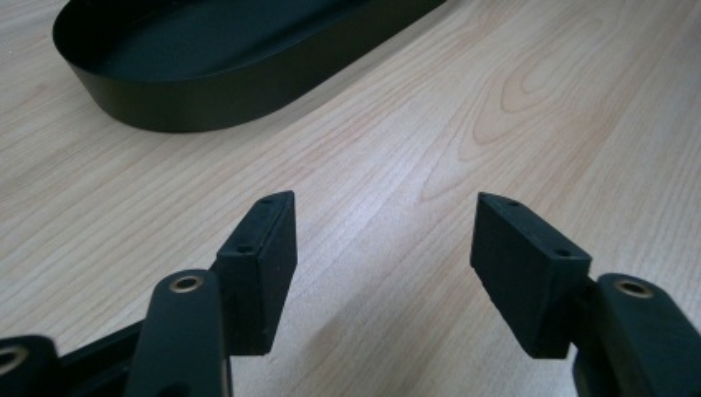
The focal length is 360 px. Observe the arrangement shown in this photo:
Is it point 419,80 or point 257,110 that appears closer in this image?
point 257,110

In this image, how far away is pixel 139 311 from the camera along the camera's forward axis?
0.418 feet

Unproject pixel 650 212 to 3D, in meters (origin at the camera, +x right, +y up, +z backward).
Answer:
(0.123, -0.006, -0.145)

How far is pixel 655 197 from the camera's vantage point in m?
0.150

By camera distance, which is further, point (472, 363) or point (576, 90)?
point (576, 90)

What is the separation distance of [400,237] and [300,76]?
0.105 meters

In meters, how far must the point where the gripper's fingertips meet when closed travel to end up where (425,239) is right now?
0.036

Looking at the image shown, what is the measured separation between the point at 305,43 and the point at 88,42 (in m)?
0.138

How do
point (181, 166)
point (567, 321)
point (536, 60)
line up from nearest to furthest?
point (567, 321)
point (181, 166)
point (536, 60)

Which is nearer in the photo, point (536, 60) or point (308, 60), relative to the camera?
point (308, 60)

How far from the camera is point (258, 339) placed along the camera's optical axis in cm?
7.5

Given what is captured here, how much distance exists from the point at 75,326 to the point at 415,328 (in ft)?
0.389

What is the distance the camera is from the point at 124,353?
0.206 ft

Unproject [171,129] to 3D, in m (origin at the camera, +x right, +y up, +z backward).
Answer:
(-0.090, 0.035, -0.181)

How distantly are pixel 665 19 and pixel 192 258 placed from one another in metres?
0.322

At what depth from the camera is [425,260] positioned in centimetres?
13.6

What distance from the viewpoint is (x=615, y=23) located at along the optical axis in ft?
0.772

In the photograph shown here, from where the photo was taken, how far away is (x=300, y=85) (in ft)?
0.635

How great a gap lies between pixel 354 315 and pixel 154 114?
0.445 ft

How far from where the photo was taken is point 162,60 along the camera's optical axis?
0.727ft

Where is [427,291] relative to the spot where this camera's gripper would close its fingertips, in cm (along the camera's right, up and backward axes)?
(1.7, -2.7, -1.6)

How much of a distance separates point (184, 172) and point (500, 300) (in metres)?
0.144

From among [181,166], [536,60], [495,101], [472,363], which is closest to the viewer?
[472,363]

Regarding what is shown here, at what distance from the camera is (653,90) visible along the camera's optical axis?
0.193 m

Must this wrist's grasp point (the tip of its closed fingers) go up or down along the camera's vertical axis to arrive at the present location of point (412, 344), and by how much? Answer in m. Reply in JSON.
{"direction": "down", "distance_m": 0.042}

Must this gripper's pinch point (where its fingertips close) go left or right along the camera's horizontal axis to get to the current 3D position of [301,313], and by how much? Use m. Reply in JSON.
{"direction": "left", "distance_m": 0.027}

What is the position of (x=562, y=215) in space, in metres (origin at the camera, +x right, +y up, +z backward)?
(0.088, -0.007, -0.145)
